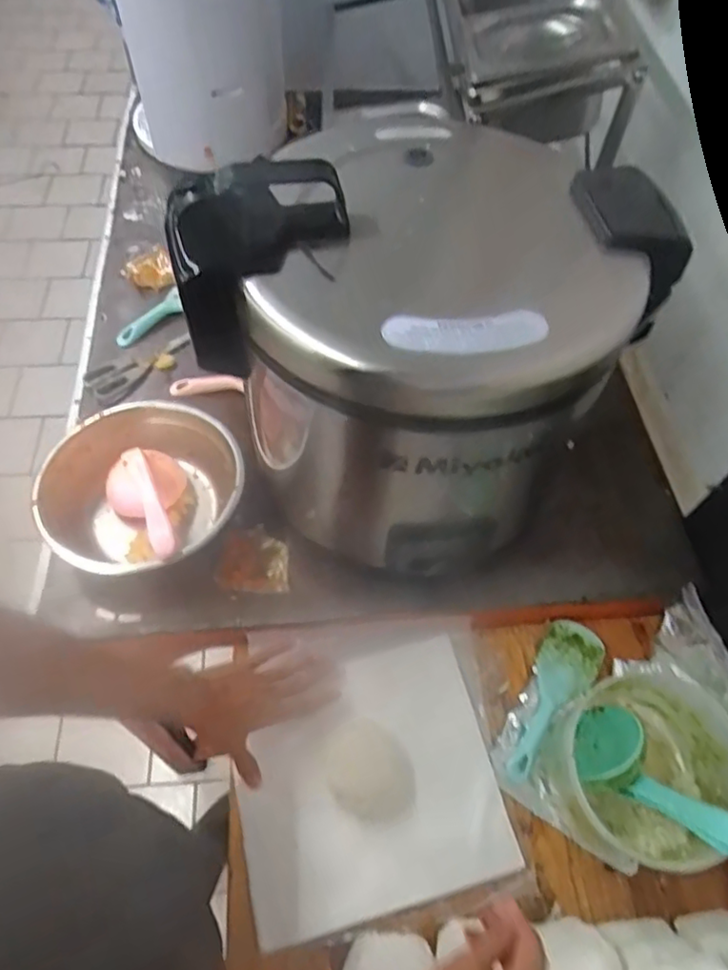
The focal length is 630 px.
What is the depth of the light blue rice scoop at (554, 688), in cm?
71.4
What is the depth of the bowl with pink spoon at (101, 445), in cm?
76.7
